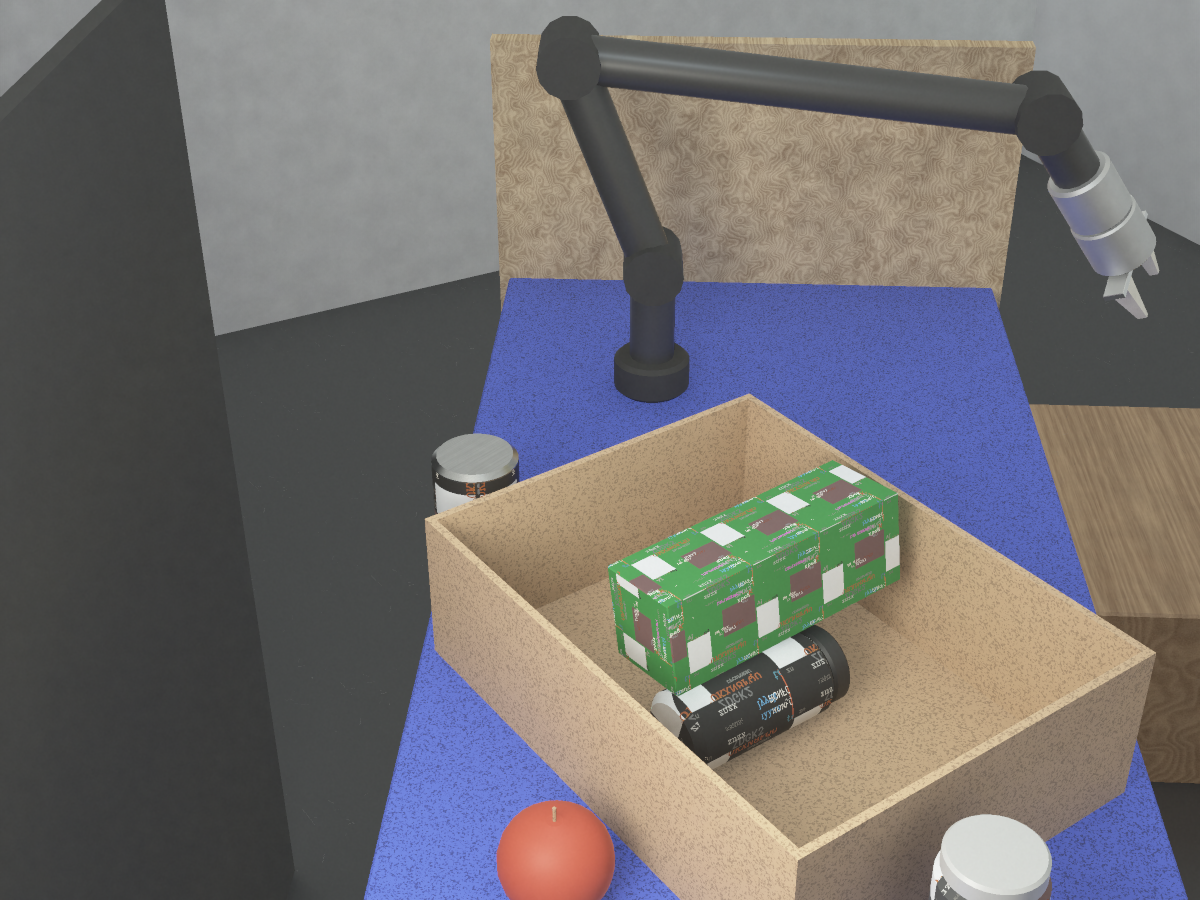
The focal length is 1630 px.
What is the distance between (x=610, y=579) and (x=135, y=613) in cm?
67.8

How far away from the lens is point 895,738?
3.723 feet

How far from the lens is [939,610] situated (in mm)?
1184

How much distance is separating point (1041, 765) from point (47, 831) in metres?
0.842

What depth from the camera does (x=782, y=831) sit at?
41.76 inches

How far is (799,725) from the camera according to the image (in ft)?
3.762

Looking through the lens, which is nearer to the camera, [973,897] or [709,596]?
[973,897]

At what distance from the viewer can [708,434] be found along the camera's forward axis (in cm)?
128.9

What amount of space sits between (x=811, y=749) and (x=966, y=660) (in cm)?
14.0

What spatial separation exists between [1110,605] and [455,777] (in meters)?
1.426

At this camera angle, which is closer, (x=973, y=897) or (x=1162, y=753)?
(x=973, y=897)

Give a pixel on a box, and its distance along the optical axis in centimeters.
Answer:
(754, 575), 108.3 centimeters

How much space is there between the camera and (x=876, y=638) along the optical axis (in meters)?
1.228

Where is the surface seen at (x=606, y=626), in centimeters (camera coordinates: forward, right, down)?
(124.1, 0.5, 13.4)

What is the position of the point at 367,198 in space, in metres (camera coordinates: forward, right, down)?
(3.643, -0.520, -0.562)

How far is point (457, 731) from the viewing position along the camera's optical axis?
1148mm

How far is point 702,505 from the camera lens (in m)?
1.323

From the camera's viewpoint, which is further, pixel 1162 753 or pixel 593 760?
pixel 1162 753
